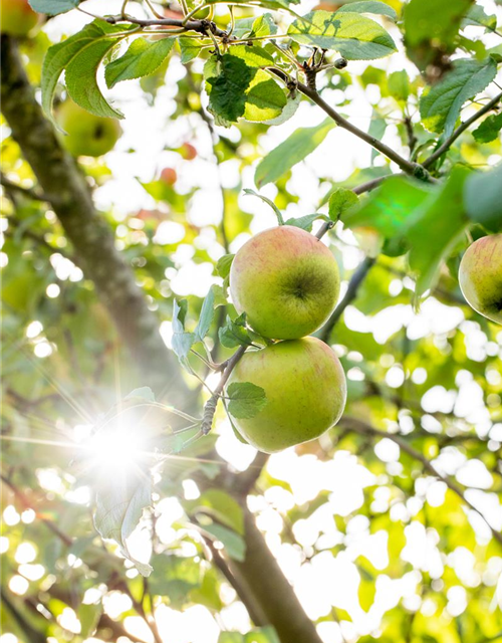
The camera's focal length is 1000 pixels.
What's the depth of the sunlit leaf @ <343, 34> in this frame? Answer in m. Tell me briefly.
Answer:
Close to 0.626 m.
Guess how far the green apple @ <291, 393> is from the lens. Answer in m. Tell me briefly.
Answer:
Estimated at 0.635 m.
How long do you think the sunlit leaf @ <343, 34> is? Answer in m. Tell me briefly.
Answer:
Estimated 0.066 m.
How far does the green apple @ <291, 393> sit from the sunlit leaf @ <343, 34>? Answer in m. Tell me briefly.
Answer:
Straight line: 0.228 m.
What's the camera depth reading for the green leaf @ <436, 229>? Answer in m. Tell me briefly.
Answer:
Maybe 0.403 m.
Could you tell me the width of the green apple @ <291, 393>? Answer in m. Tell me briefly.
Answer:
About 0.074 m, judging by the image.
